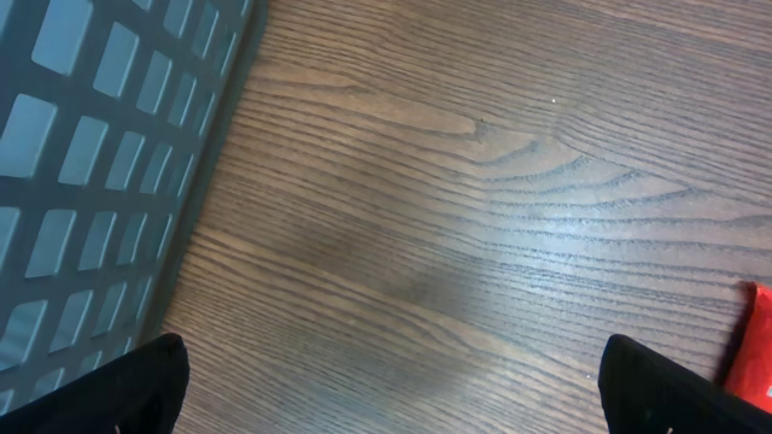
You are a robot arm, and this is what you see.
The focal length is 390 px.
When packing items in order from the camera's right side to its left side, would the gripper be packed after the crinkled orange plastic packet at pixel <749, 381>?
yes

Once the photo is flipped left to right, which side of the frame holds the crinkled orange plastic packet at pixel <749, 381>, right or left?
left

